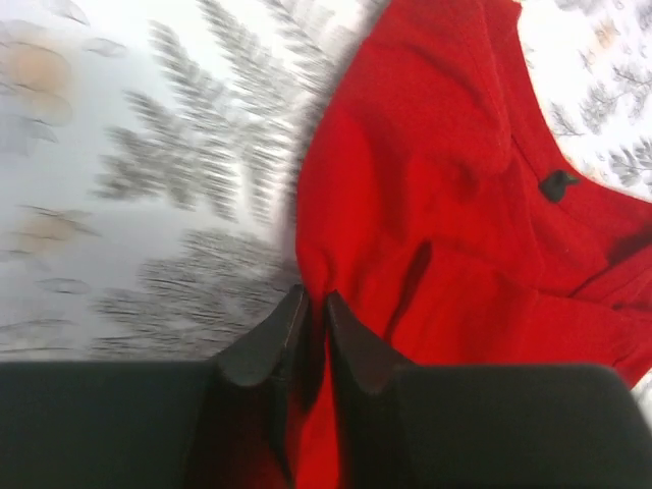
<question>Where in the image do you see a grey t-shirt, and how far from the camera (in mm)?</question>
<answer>Not in frame</answer>
